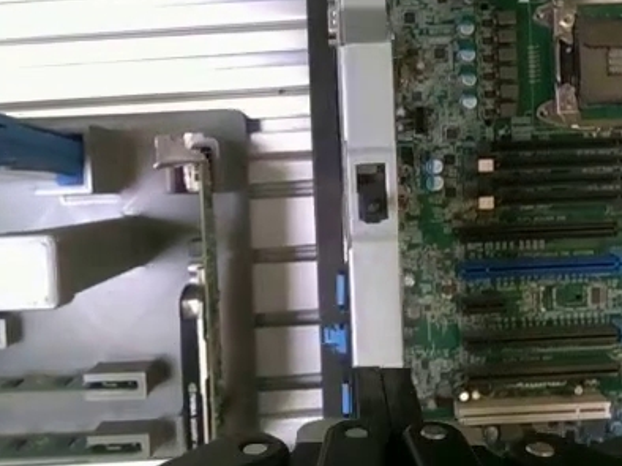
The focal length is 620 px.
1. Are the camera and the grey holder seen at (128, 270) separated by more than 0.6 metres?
No.
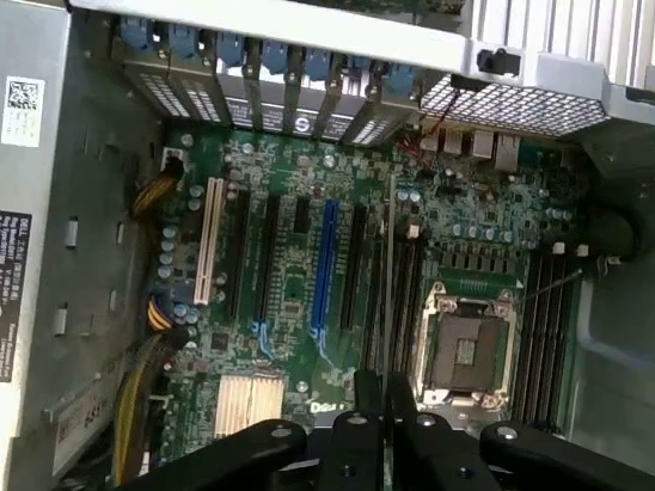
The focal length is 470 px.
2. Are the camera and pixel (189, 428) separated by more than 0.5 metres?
No.
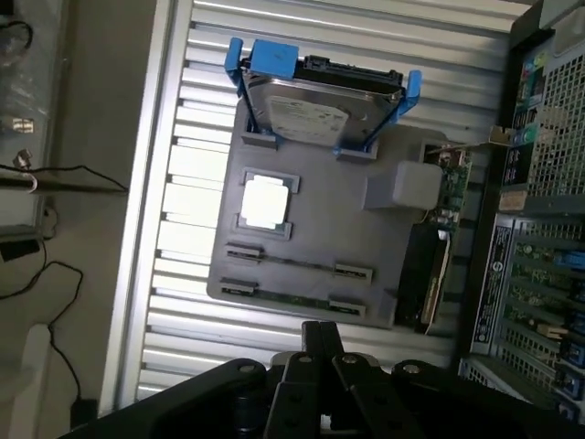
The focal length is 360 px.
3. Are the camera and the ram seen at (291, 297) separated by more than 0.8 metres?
No.
